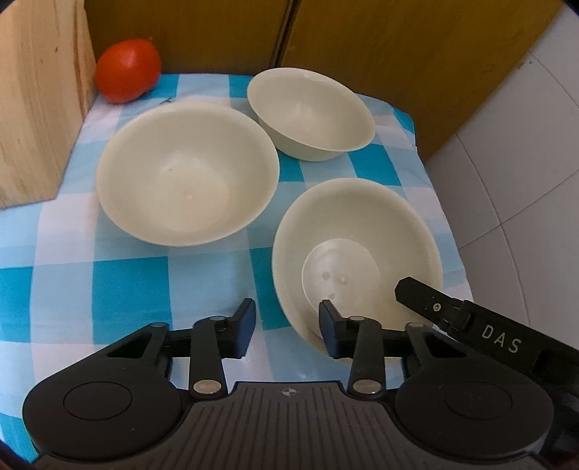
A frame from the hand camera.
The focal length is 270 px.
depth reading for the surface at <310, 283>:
0.17 m.
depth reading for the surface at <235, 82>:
0.26 m.
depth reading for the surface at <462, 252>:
0.44 m.
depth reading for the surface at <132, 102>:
0.21 m.
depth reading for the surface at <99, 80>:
0.17 m.
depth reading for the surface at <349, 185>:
0.16 m.
